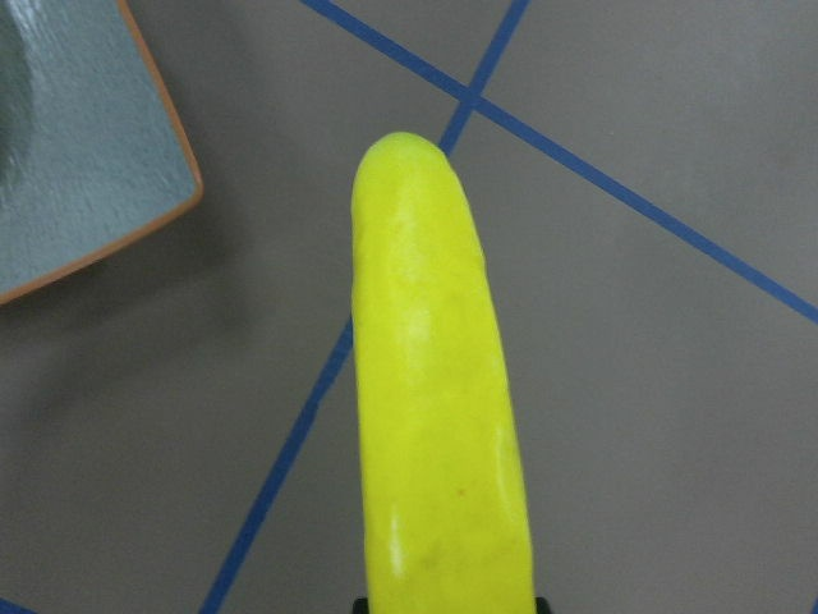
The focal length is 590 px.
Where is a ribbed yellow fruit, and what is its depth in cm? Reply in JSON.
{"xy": [444, 489], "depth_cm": 12.9}
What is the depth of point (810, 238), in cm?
43.8
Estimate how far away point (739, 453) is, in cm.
42.8
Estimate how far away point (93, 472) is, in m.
0.349
